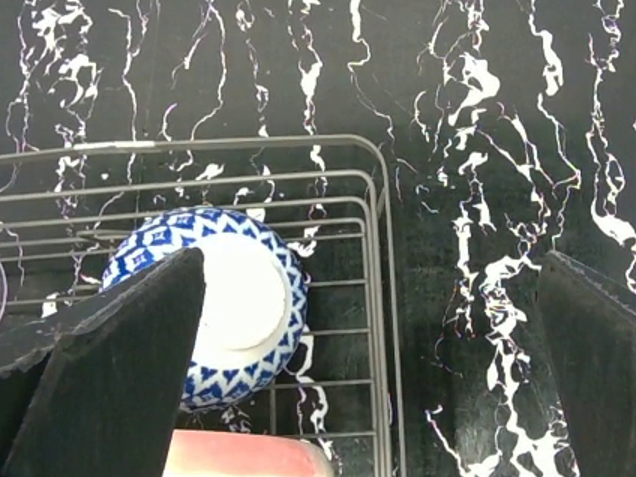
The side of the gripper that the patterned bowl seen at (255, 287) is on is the left.
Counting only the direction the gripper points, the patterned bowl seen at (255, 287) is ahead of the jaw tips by 0.073 m.
